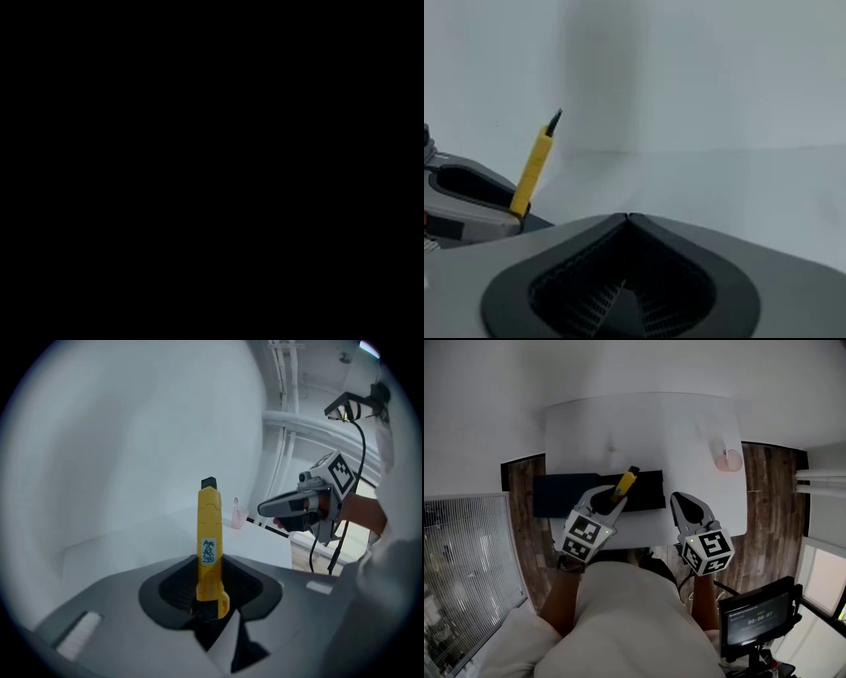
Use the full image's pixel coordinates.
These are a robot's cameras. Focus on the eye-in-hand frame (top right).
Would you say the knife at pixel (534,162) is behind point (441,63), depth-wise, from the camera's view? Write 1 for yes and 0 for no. 0
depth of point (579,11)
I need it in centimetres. Looks like 41.0 centimetres.
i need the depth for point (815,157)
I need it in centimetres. Roughly 39.1 centimetres from the viewpoint.
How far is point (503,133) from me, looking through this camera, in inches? Approximately 28.4 inches.
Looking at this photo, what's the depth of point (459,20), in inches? Roughly 20.4 inches from the viewpoint.
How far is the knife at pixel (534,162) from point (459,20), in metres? They're about 0.750 metres apart.
